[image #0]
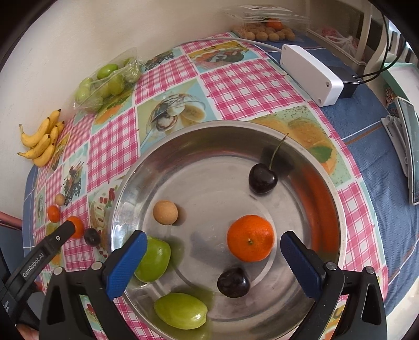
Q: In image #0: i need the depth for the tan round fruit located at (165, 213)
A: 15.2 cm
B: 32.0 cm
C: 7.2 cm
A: A
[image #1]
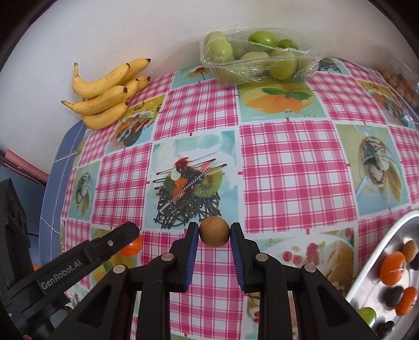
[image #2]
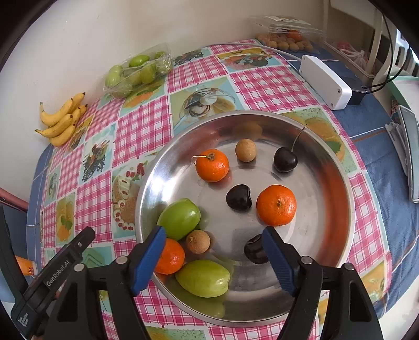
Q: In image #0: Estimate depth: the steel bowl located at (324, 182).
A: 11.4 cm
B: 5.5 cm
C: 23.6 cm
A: A
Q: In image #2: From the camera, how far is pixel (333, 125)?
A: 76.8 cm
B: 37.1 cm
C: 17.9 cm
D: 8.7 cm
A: C
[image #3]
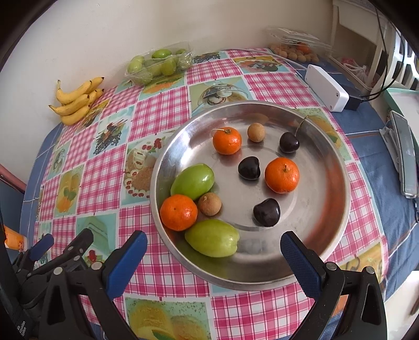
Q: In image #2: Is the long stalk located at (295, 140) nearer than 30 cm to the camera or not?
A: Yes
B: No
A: A
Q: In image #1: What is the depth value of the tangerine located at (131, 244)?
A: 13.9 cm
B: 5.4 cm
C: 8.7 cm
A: A
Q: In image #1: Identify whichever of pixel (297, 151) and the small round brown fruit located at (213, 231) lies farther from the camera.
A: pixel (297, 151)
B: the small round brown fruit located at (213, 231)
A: A
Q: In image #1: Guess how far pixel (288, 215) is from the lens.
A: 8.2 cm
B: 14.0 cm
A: B
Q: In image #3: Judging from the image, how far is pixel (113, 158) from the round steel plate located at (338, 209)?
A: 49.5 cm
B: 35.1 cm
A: B
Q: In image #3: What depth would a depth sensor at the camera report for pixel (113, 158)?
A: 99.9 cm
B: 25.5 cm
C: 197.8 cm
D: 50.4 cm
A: B
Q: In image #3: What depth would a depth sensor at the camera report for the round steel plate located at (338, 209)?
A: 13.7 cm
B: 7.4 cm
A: A
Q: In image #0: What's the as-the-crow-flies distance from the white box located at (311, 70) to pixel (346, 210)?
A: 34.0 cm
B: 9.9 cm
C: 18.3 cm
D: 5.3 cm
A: C
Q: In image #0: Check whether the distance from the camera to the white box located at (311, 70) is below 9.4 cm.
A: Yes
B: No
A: B
